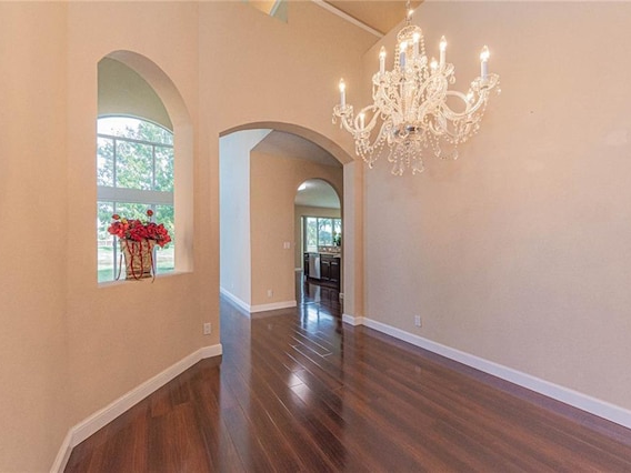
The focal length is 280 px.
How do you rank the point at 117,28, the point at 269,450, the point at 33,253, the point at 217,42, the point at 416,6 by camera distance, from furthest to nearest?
the point at 416,6, the point at 217,42, the point at 117,28, the point at 269,450, the point at 33,253

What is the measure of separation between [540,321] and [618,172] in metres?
1.21

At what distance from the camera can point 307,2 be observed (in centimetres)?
370

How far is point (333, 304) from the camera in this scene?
5.40m

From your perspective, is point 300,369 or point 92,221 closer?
point 92,221

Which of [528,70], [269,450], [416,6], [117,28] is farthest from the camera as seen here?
[416,6]

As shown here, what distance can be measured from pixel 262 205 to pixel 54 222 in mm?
3549

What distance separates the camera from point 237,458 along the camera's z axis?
1.59 m

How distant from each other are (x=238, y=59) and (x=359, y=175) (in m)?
2.16

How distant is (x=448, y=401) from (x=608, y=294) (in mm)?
1348

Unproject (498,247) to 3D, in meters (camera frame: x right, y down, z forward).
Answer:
(1.67, 0.10, 2.61)

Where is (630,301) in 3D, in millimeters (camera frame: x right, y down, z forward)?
(2080, 431, 1916)

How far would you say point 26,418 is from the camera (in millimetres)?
1160

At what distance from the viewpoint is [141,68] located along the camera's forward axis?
2.41 m

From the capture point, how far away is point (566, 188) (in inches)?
86.5

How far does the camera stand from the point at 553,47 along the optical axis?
226 centimetres

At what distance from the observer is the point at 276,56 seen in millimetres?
3412

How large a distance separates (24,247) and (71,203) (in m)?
0.63

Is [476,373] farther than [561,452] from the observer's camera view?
Yes

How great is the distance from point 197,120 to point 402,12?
3373 mm

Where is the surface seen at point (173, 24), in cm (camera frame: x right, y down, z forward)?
(-133, -197, 254)

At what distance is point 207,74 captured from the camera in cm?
289

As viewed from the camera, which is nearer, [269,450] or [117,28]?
[269,450]
